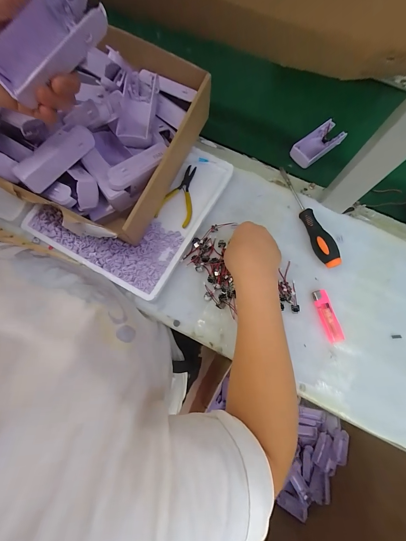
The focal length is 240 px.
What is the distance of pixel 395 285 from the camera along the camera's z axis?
39.1 centimetres

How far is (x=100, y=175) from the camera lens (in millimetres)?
314

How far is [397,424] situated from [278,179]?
42.0 centimetres

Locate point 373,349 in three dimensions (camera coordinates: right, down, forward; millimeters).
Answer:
(258, 120, 367)

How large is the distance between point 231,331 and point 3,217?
41.8cm

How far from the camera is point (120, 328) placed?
0.259 metres

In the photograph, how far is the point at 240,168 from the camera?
1.469 ft

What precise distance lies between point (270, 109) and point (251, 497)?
22.28 inches

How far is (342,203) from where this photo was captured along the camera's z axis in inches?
15.75

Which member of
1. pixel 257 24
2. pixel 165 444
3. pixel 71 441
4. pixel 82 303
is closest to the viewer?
pixel 71 441

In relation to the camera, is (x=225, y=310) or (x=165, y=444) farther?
(x=225, y=310)

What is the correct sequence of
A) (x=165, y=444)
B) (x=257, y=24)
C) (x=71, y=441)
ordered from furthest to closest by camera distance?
1. (x=257, y=24)
2. (x=165, y=444)
3. (x=71, y=441)

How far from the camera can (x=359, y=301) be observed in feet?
1.260

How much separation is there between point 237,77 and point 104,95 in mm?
200

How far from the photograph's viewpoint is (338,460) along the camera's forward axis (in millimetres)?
851

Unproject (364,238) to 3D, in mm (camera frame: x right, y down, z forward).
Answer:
(276, -54, 414)

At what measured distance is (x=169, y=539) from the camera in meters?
0.144

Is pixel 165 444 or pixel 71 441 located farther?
pixel 165 444

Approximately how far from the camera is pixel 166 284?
387 millimetres

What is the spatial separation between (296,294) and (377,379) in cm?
16.5

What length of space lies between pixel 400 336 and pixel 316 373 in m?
0.142

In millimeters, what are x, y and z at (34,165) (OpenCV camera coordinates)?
(-221, -137, 316)

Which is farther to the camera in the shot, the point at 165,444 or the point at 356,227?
the point at 356,227
